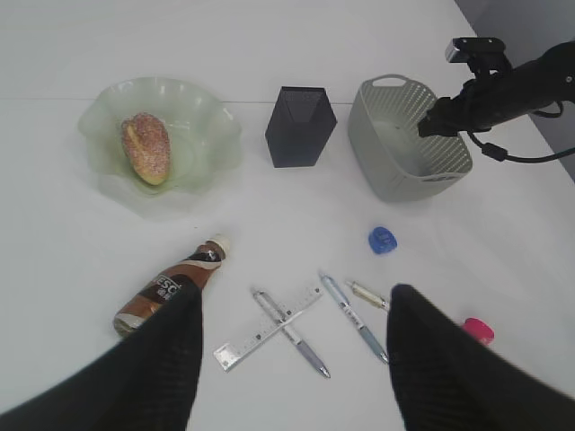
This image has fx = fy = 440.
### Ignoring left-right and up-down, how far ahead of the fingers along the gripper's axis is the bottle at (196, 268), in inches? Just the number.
14.3

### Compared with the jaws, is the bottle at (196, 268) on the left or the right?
left

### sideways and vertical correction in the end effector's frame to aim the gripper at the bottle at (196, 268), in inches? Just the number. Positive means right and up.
-4.5, -7.6

